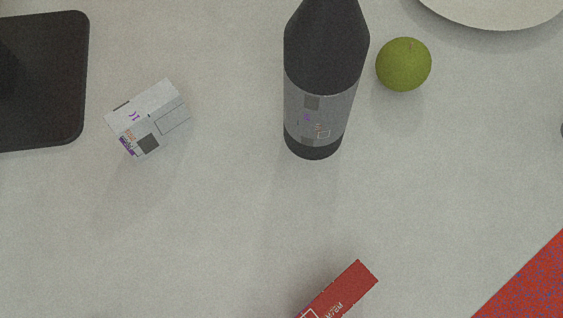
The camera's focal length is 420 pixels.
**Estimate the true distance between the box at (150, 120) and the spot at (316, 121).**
18.7 centimeters

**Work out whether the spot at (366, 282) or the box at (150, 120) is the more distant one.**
The box at (150, 120)

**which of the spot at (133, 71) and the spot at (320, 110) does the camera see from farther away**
The spot at (133, 71)

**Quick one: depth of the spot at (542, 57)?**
58.2 centimeters

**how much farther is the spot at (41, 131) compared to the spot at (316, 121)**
9.9 centimeters

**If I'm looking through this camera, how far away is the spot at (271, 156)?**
52.3 centimeters

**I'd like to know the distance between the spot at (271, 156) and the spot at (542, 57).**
40.6 centimeters

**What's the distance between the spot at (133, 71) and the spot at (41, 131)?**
14.0 centimeters

